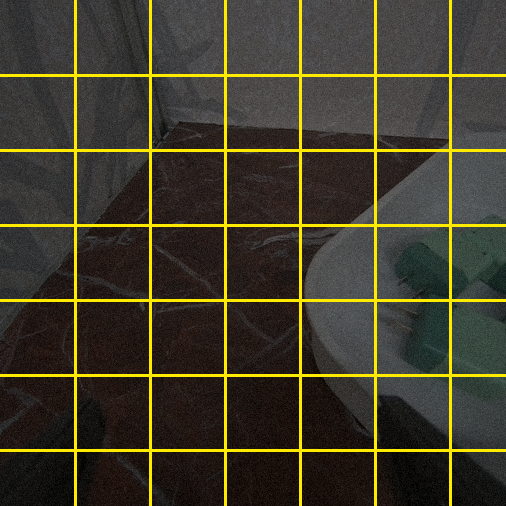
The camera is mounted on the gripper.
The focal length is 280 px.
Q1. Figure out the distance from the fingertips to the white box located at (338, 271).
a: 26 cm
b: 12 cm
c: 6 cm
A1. b

